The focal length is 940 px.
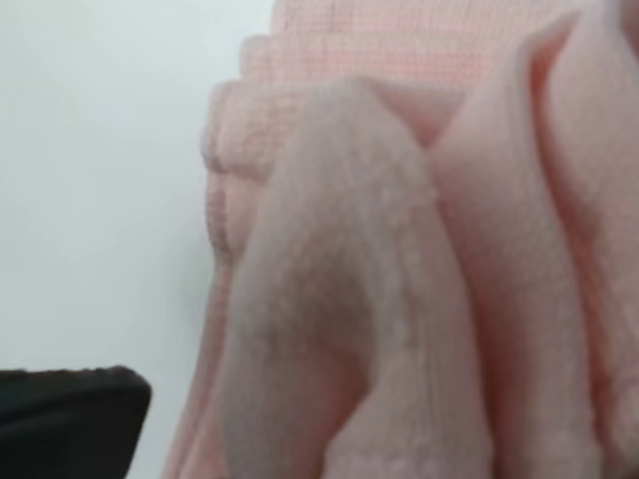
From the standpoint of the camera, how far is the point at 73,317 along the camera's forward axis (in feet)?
0.78

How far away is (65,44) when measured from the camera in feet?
0.76

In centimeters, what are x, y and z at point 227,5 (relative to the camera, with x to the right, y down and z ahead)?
(-1.9, -4.7, 19.3)

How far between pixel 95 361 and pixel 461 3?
0.13 meters

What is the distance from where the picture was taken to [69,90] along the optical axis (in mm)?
231

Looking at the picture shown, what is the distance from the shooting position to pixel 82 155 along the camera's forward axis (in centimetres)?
23.0

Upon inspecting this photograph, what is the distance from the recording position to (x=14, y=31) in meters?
0.24

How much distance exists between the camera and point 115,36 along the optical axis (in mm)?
218

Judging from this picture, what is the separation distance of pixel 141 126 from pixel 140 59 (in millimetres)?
15

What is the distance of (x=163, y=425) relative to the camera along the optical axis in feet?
0.70

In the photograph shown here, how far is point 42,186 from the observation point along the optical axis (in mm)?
242

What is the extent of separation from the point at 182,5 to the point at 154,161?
35mm

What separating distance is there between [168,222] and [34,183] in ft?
0.18

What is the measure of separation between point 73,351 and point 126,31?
0.267 feet

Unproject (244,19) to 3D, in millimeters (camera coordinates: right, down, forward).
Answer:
(-15, -44, 190)

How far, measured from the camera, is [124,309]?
223mm

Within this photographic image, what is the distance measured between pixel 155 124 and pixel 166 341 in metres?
0.05

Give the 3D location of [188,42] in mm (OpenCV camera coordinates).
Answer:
(-28, -42, 202)
